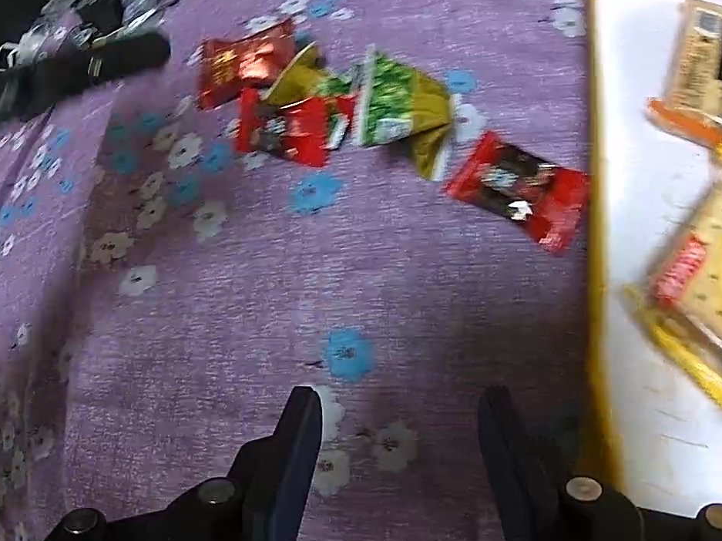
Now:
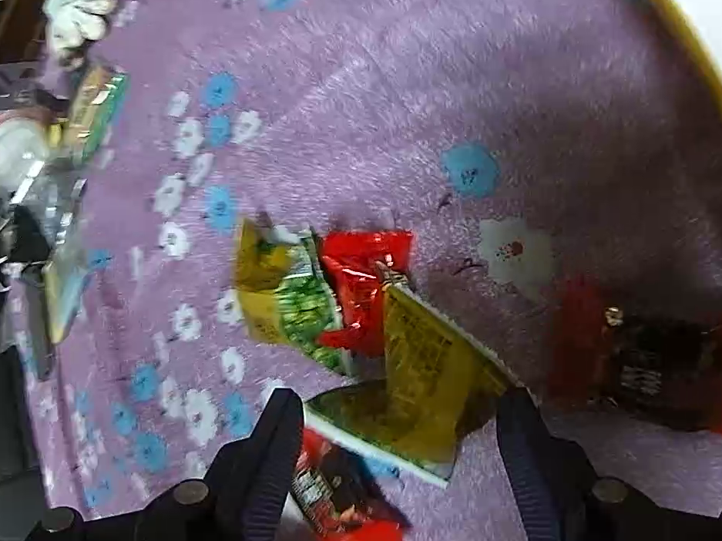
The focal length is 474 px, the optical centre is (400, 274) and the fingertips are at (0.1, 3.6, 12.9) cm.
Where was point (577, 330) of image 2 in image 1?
[476, 159]
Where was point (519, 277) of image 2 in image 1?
[459, 132]
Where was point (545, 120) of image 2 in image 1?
[512, 77]
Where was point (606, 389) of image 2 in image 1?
[477, 182]
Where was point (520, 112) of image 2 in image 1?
[501, 70]
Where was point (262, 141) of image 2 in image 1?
[348, 24]
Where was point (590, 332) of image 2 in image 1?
[484, 153]
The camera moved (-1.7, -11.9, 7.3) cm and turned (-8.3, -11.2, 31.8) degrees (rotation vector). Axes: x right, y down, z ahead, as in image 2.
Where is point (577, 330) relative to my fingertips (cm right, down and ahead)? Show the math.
Match in image 1: (476, 159)
Lens distortion: small
With the camera's turn undone = (476, 159) rotated by (8.3, 11.2, -31.8) degrees = (477, 28)
Parallax in y = 28 − 330 = -302 px
Pixels from centre = 28 − 274 = -246 px
Depth = (focal length × move down − pixels from centre × move ahead) ÷ parallax = (474 × (-11.9) − (-246) × 7.3) ÷ (-302) = (-5640.6 − (-1795.8)) ÷ (-302) = -3844.8 ÷ (-302) = 12.7 cm
Right of the camera ≈ 5.0 cm
Down from the camera ≈ 1.6 cm
From the fingertips = (right, down, depth) − fingertips = (5.0, 1.6, 12.7) − (0.1, 3.6, 12.9) = (4.9, -2.0, -0.2) cm
Is that point where the fingertips would close? no
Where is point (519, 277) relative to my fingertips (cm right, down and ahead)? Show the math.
Match in image 1: (459, 132)
Lens distortion: small
With the camera's turn undone = (459, 132) rotated by (8.3, 11.2, -31.8) degrees = (445, 14)
Parallax in y = 14 − 277 = -263 px
Pixels from centre = 14 − 274 = -260 px
Depth = (focal length × move down − pixels from centre × move ahead) ÷ parallax = (474 × (-11.9) − (-260) × 7.3) ÷ (-263) = (-5640.6 − (-1898)) ÷ (-263) = -3742.6 ÷ (-263) = 14.2 cm
Right of the camera = (x − centre x) × depth ÷ focal length = (519 − 400) × 14.2 ÷ 474 = 3.6 cm
Down from the camera = (y − centre y) × depth ÷ focal length = (277 − 274) × 14.2 ÷ 474 = 0.1 cm
From the fingertips = (right, down, depth) − fingertips = (3.6, 0.1, 14.2) − (0.1, 3.6, 12.9) = (3.5, -3.5, 1.3) cm
Is that point where the fingertips would close? no
